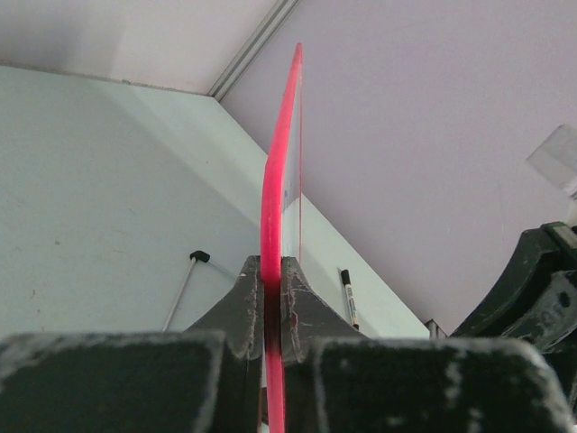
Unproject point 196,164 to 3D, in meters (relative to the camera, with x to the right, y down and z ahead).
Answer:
(-0.147, -0.083, 0.620)

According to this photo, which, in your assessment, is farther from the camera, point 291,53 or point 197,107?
point 291,53

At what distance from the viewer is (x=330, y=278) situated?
2.196 feet

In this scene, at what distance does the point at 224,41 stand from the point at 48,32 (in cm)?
38.0

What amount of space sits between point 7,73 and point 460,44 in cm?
73.9

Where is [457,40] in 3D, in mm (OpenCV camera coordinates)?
(323, -337, 742)

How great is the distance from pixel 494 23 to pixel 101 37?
679 millimetres

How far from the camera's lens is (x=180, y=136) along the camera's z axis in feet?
2.12

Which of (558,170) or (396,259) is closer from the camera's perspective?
(558,170)

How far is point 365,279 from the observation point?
2.572ft

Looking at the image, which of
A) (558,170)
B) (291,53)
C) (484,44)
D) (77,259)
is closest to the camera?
(558,170)

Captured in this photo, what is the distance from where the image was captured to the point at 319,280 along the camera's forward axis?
0.64m

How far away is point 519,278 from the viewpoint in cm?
21.4

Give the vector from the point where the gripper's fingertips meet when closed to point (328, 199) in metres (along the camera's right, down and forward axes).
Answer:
(0.095, -0.057, 0.734)

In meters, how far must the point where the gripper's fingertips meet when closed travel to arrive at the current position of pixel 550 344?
0.14

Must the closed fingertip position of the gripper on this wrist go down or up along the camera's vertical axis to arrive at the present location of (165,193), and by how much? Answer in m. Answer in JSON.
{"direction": "up", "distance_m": 0.049}

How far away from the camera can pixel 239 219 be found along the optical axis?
0.60 meters

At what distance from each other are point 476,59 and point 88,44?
2.208 ft

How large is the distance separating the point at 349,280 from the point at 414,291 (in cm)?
24.2

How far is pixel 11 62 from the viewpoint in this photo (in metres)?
0.48

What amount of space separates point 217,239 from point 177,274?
106 mm

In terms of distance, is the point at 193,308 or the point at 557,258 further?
the point at 193,308

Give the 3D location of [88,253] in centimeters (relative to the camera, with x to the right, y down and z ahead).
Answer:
(-18.6, 3.4, 35.6)

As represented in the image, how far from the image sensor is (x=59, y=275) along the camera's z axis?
1.050 feet

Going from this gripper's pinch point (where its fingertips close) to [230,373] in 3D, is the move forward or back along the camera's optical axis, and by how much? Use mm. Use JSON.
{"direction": "back", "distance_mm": 106}

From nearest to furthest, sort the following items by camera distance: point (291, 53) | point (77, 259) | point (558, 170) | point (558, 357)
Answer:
point (558, 170) < point (558, 357) < point (77, 259) < point (291, 53)

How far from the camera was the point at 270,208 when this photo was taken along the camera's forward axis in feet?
0.38
